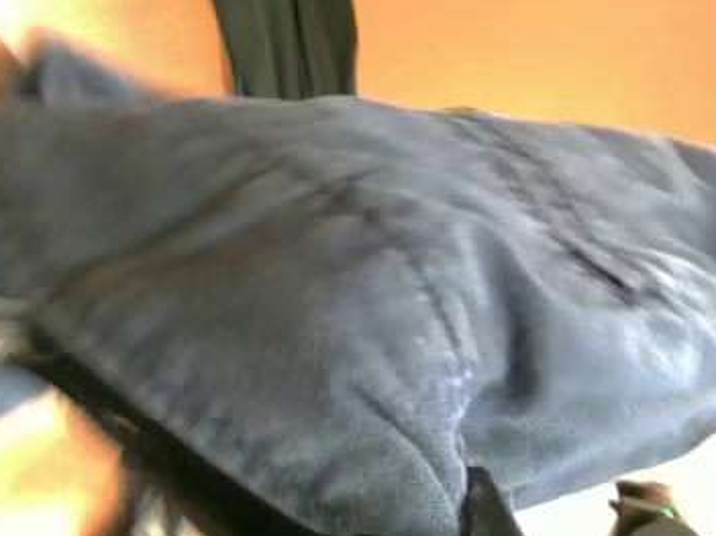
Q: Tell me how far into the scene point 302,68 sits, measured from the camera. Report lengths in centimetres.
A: 77.0 cm
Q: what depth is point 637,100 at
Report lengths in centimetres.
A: 84.3 cm
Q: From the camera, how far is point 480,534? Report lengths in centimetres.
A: 7.0 cm
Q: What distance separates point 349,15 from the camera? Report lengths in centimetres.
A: 89.4 cm
